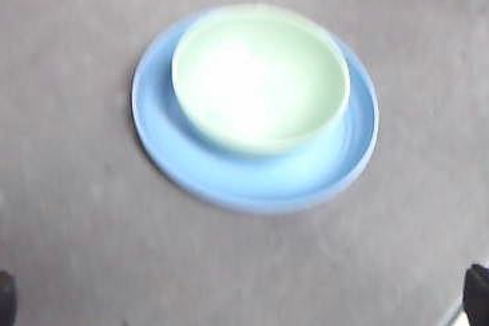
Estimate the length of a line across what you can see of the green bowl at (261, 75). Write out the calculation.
True span ≈ 13.5 cm
Edge pixels: (173, 79), (349, 79)
Span in the image = 349 − 173 = 176 px
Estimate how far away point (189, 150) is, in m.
0.47
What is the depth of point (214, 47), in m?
0.49
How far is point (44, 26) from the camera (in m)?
0.54
